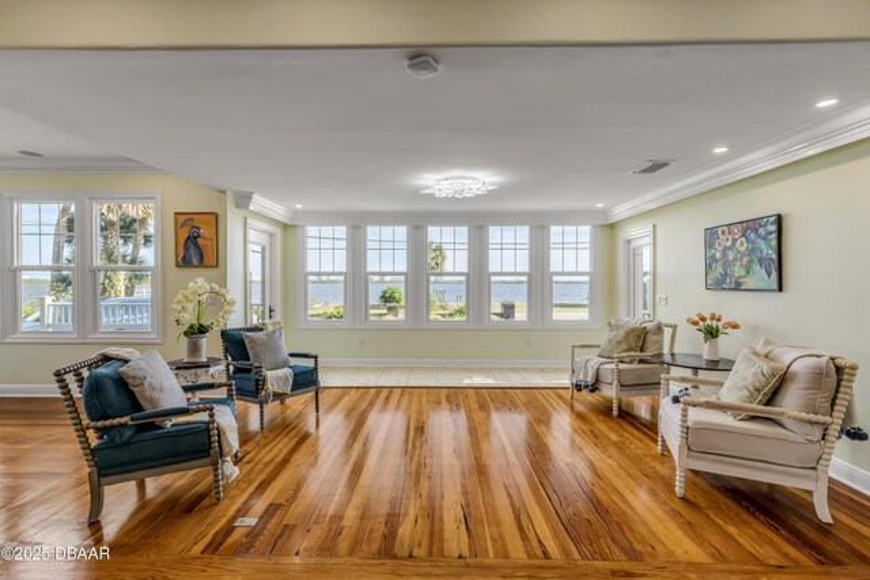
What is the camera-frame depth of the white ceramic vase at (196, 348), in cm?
376.2
